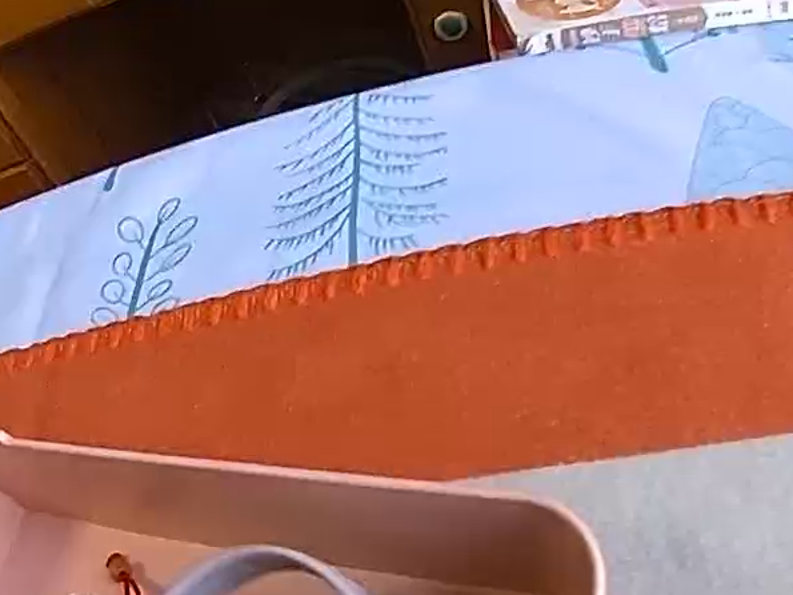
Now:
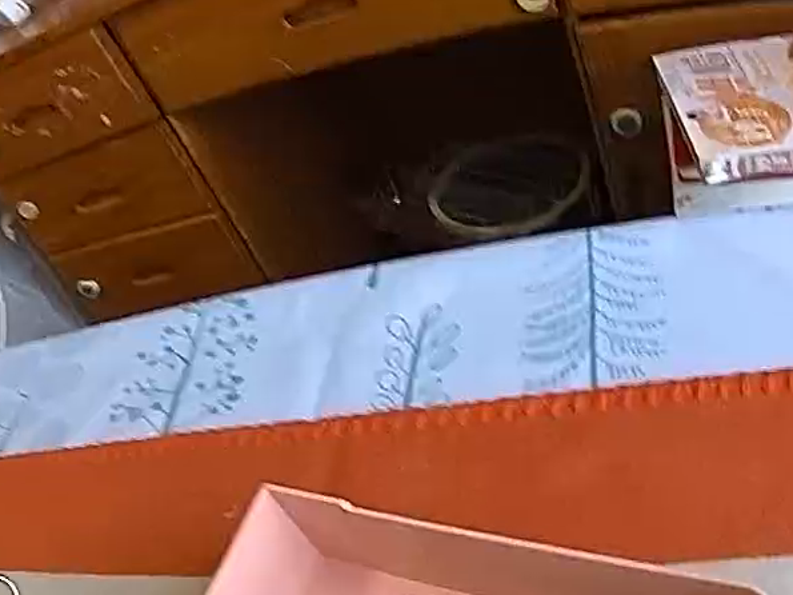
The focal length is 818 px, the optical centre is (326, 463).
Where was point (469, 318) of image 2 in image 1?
[210, 207]
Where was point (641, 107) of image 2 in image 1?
[466, 7]
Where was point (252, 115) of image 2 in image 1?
[61, 59]
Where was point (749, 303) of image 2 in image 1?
[555, 151]
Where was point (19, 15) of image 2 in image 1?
out of view
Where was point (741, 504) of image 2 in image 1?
[549, 394]
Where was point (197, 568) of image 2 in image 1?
out of view
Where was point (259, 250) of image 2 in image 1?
hidden
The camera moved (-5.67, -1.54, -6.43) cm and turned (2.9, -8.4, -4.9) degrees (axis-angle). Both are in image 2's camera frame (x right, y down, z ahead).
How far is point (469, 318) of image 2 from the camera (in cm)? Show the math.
Match in image 1: (210, 207)
Lens distortion: too large to triangulate
Depth by eye ≈ 36.3 cm
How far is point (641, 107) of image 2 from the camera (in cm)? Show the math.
Match in image 1: (466, 7)
Lens distortion: too large to triangulate
Depth by eye ≈ 77.0 cm
